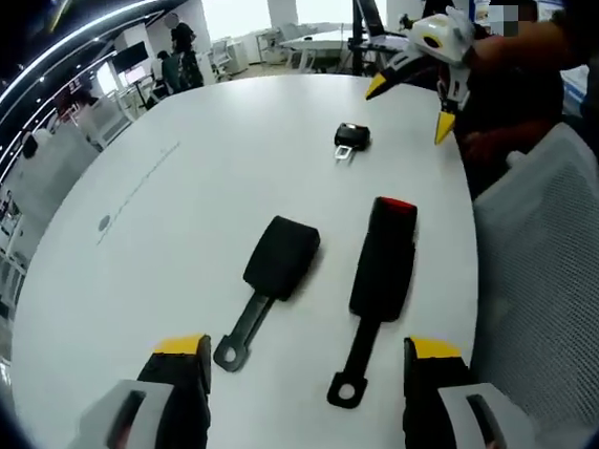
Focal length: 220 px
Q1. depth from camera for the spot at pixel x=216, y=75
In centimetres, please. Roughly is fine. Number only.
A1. 324

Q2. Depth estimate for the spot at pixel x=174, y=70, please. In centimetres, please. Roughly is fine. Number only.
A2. 191

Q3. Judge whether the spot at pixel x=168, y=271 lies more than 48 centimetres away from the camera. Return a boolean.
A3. false

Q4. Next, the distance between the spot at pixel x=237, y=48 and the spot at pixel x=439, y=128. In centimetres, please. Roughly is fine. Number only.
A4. 473

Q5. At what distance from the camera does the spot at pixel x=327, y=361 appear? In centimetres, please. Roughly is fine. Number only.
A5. 16

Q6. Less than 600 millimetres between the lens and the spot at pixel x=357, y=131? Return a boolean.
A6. true

